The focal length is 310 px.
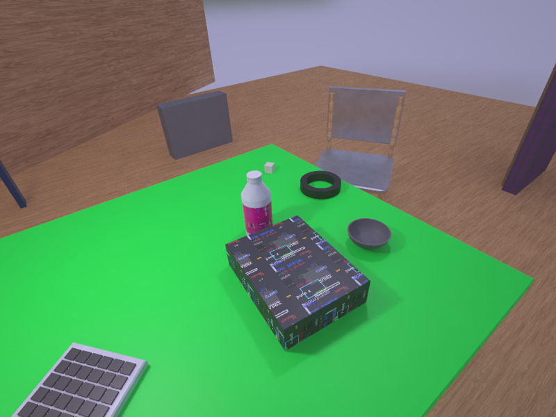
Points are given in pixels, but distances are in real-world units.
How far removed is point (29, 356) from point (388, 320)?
0.56 metres

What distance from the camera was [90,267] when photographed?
0.62m

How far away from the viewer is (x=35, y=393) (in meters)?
0.41

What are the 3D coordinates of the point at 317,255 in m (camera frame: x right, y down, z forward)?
(0.071, 0.084, 0.543)

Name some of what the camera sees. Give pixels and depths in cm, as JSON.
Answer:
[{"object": "bowl", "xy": [368, 233], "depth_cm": 66.3}, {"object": "bottle", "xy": [256, 203], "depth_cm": 60.8}, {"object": "box", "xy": [296, 279], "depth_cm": 50.0}]

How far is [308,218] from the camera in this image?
0.72 m

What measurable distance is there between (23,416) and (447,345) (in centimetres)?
58.4

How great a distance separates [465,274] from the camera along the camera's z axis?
56.5 cm

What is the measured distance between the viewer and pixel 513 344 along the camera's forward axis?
1352mm

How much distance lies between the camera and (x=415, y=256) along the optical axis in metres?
0.61

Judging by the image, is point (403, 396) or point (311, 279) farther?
point (311, 279)

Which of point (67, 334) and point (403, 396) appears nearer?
point (403, 396)

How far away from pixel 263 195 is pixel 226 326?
9.89 inches

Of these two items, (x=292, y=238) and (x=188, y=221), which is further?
(x=188, y=221)

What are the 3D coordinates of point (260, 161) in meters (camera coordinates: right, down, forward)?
(-0.054, -0.150, 0.972)

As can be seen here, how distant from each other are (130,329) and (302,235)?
337 millimetres

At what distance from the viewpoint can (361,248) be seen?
2.077ft

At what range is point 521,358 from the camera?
4.261ft
